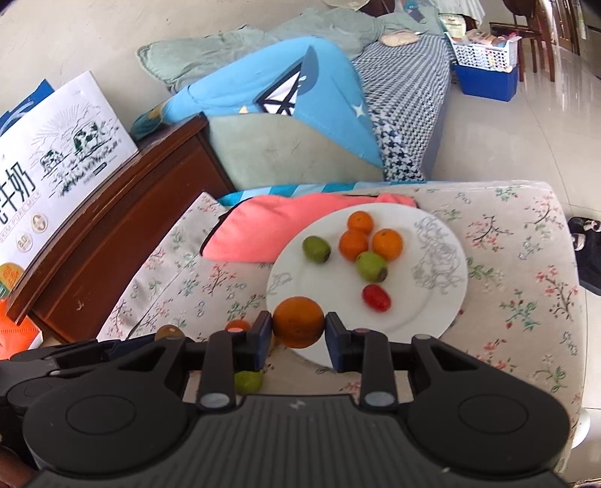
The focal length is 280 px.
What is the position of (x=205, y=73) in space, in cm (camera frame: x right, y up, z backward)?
(-26.0, 51.2, -65.2)

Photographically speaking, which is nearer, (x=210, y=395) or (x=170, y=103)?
(x=210, y=395)

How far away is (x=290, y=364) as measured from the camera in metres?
0.243

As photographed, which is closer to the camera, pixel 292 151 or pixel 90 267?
pixel 90 267

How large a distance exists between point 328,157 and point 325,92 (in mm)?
109

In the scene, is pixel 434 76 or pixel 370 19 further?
pixel 370 19

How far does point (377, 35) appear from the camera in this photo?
48.24 inches

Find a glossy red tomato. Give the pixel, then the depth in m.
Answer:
[377, 297], 0.237 m

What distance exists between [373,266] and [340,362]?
0.173m

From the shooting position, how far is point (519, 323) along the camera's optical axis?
18.0 cm

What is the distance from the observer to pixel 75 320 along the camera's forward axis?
33.1 cm

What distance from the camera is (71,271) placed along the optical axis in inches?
12.76

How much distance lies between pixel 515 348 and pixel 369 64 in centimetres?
111.3

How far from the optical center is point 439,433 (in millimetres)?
42

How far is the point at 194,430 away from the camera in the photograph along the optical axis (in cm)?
4.5

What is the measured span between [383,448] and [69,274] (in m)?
0.457

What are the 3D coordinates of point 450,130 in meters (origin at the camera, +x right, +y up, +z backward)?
(0.710, 0.562, -1.052)

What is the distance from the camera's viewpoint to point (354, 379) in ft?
0.687
